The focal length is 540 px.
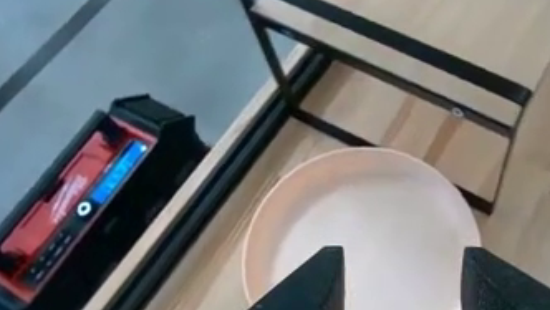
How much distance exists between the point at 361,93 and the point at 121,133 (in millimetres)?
731

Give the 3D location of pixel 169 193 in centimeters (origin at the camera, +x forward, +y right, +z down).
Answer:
(119.4, -21.9, 8.3)

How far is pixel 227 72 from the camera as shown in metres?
1.67

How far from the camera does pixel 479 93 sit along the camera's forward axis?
309mm

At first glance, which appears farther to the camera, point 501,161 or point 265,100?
point 265,100

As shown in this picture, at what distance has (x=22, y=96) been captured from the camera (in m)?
1.82

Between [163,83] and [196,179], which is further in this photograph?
[163,83]

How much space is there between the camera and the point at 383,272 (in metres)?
0.42

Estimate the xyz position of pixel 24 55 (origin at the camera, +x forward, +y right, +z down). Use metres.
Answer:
(1.912, -0.806, -0.322)

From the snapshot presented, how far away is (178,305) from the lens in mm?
446

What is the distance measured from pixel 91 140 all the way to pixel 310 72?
0.71m

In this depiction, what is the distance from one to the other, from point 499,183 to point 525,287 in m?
0.37

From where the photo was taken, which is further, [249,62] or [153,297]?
[249,62]

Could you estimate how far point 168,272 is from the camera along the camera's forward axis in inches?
18.05

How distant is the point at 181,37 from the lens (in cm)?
178.8

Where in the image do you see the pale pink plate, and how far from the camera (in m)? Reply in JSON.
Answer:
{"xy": [358, 266], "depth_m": 0.425}

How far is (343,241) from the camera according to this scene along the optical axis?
0.44 m

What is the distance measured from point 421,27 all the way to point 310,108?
184mm
